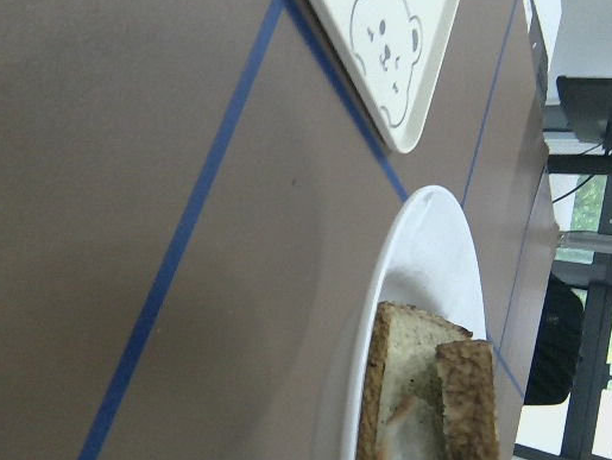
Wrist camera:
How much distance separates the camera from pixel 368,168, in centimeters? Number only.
40.9

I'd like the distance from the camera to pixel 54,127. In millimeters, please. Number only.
190

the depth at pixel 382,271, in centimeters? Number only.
18.8

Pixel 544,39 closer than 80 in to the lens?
yes

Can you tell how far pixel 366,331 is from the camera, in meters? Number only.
0.171

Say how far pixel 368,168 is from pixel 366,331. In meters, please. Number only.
0.251

